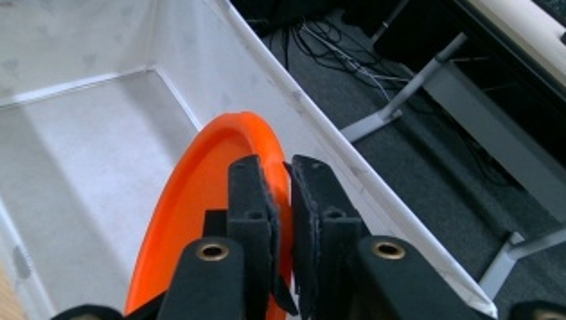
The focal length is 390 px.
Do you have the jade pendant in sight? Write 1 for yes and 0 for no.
0
